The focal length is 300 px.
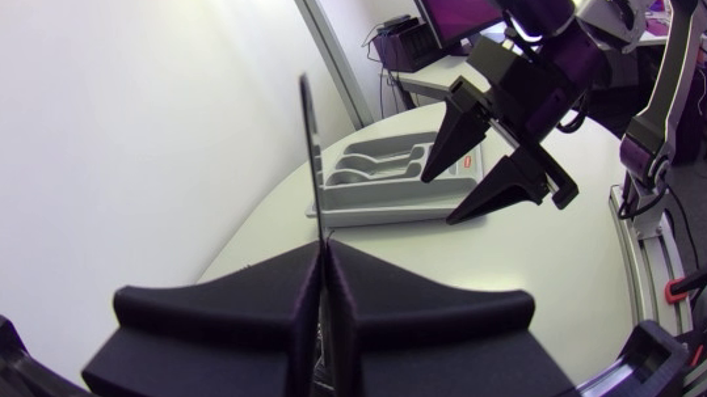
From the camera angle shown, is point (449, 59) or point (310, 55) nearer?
point (310, 55)

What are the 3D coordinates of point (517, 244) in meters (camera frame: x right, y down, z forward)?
(0.261, 0.078, 0.419)

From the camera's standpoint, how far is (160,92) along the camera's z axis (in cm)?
60.5

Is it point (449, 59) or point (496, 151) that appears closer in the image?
point (496, 151)

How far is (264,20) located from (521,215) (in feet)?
3.40

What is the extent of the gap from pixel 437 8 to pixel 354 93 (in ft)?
1.76

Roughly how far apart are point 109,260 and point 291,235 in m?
0.44

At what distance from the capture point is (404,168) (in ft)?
2.33

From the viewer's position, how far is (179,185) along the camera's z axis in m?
0.66

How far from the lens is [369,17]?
67.43 inches

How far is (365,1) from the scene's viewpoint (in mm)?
1709

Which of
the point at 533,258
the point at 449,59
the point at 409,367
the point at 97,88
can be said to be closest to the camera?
the point at 409,367

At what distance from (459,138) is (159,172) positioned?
2.201ft

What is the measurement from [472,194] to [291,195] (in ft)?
2.19

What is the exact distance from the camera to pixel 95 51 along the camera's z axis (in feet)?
1.40

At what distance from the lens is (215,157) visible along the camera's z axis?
763 mm

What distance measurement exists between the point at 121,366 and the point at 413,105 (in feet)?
5.43

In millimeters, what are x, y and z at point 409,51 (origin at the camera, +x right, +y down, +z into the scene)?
(270, -657, 1216)

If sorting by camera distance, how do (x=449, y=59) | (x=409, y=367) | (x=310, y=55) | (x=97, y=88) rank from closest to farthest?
(x=409, y=367)
(x=97, y=88)
(x=310, y=55)
(x=449, y=59)

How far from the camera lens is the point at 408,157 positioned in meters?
0.70

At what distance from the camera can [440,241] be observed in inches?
19.55

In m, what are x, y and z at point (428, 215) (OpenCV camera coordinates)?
(0.136, 0.032, 0.530)
